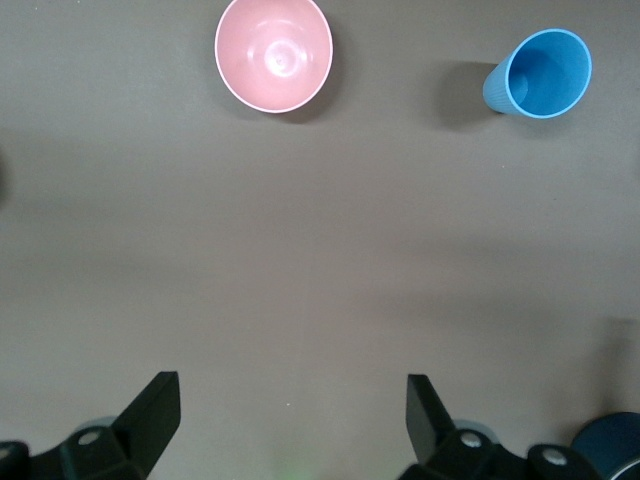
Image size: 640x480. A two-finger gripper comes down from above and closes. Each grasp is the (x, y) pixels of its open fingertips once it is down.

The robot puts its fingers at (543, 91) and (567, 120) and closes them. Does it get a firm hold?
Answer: Yes

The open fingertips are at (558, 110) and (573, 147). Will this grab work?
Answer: No

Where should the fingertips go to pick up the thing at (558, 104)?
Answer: [[484, 78], [511, 72]]

